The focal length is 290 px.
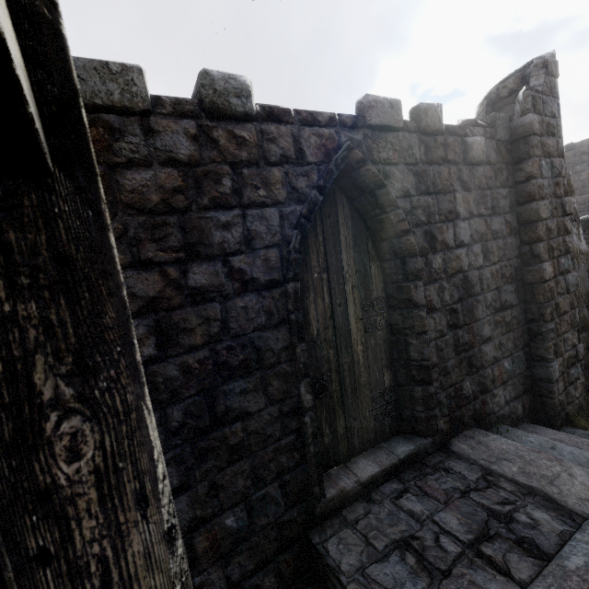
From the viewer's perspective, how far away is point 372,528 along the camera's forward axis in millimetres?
3348

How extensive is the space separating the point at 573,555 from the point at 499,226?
4.38 m

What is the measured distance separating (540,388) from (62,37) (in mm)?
7371

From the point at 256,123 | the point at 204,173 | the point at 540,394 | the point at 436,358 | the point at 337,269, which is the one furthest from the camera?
the point at 540,394

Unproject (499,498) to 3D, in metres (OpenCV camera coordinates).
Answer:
(2.40, 2.39, 3.45)

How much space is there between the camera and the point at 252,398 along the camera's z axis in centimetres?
305

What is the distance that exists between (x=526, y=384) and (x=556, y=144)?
175 inches

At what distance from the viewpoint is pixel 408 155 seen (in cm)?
396

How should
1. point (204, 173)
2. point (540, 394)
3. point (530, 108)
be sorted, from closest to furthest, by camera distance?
point (204, 173)
point (530, 108)
point (540, 394)

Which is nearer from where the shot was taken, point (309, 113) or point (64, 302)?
point (64, 302)

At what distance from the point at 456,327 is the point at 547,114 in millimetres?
4253

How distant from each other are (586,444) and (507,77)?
6834 mm

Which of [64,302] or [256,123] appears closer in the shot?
[64,302]

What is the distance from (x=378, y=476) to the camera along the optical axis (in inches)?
154

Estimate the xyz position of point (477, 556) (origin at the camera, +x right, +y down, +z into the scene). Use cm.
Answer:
(178, 255, 287)

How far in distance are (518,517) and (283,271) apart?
367 centimetres

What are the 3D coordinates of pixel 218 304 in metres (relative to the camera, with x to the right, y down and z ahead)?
(-0.73, 0.09, 2.83)

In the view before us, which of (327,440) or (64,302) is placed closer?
(64,302)

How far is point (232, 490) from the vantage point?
2.96m

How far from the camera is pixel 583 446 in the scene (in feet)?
14.9

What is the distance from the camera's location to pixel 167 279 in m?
2.60

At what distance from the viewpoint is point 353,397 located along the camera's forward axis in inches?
161

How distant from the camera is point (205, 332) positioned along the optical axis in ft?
9.13
